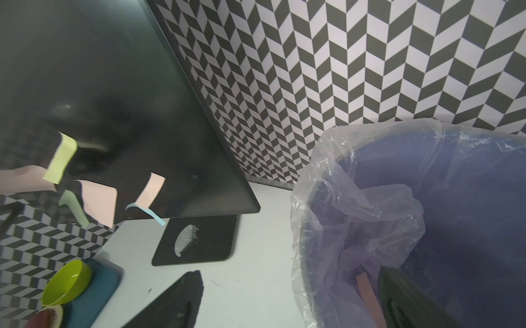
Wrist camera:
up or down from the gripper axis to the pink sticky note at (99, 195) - down
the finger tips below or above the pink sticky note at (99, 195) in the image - below
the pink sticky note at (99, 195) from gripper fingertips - 395 millimetres
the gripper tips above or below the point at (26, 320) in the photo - above
